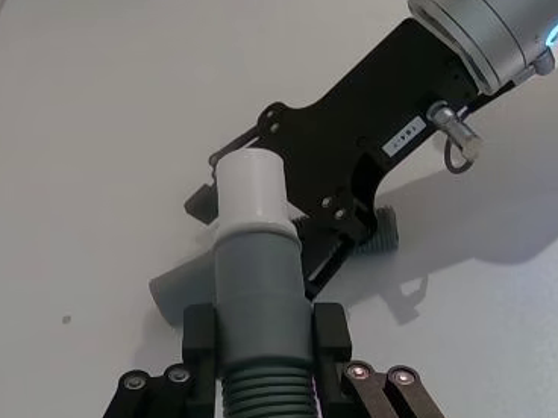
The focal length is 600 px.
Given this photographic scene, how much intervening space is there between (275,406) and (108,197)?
0.772 feet

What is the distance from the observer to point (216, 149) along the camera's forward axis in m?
0.357

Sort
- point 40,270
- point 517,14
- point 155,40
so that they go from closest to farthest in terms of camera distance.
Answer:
point 517,14 < point 40,270 < point 155,40

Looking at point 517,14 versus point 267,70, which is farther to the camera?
point 267,70

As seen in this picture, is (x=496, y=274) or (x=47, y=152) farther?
(x=47, y=152)

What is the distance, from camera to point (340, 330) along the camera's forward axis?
0.156 metres

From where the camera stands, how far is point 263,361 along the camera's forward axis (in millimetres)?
149

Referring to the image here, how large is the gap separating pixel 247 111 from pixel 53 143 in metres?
0.135

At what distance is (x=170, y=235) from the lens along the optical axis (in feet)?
1.049

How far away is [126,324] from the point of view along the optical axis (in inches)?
11.30

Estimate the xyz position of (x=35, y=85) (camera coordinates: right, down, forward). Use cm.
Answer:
(-18.5, -9.4, 45.1)

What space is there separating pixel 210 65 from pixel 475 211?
212mm

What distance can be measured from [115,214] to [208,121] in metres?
0.083

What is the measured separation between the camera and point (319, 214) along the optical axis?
241 mm

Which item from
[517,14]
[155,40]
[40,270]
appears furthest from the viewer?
[155,40]

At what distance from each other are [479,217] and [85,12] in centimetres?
37.8

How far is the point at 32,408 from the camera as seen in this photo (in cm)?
26.8

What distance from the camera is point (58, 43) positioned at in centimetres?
48.4

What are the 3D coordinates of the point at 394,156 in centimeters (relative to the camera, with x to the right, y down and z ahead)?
(4.6, -2.0, 24.3)

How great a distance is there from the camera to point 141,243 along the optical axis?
320mm

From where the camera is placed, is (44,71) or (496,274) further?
(44,71)

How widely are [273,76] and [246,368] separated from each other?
0.271 m

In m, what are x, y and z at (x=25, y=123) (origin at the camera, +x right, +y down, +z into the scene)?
(-0.181, -0.061, 0.421)
